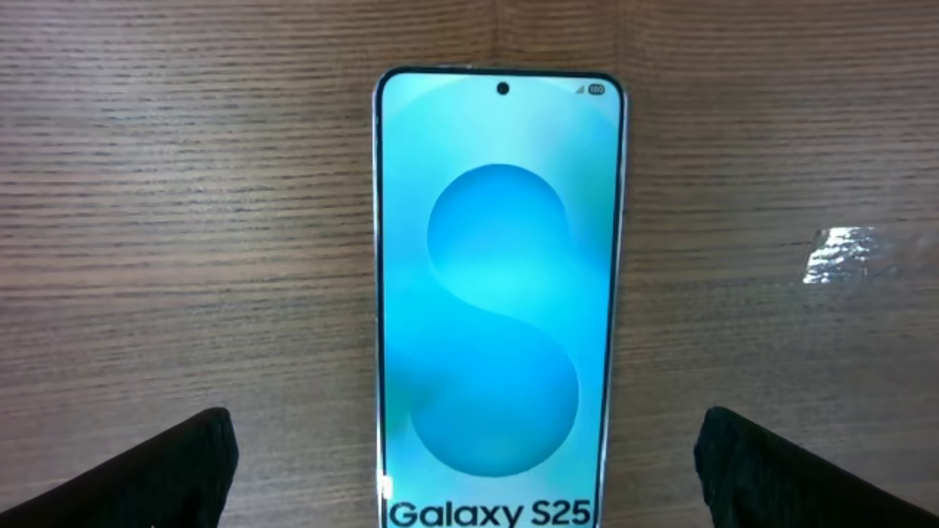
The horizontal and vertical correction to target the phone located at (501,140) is 9 millimeters right and 45 millimeters up.
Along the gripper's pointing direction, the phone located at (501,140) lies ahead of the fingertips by 63 millimeters.
